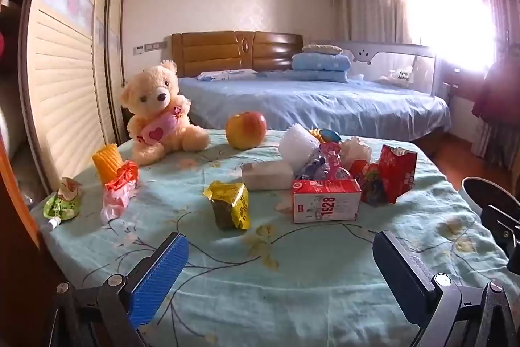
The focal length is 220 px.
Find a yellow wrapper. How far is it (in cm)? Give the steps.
Position in the image: (228, 199)
Opposite edges: (225, 183), (227, 229)
Apparent size = sqrt((227 - 225)**2 + (229 - 183)**2) = 46 px
Actual size ~ 5.7 cm
Distance = focal length * actual size / apparent size = 220 * 5.7 / 46 = 27.3 cm
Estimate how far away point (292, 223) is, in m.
0.275
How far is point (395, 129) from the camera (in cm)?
97.3
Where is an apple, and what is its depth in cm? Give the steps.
Position in the image: (244, 127)
Opposite edges: (225, 135), (266, 125)
Apparent size = sqrt((266 - 225)**2 + (135 - 125)**2) = 42 px
Actual size ~ 9.1 cm
Distance = focal length * actual size / apparent size = 220 * 9.1 / 42 = 47.7 cm
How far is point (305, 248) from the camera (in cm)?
23.7
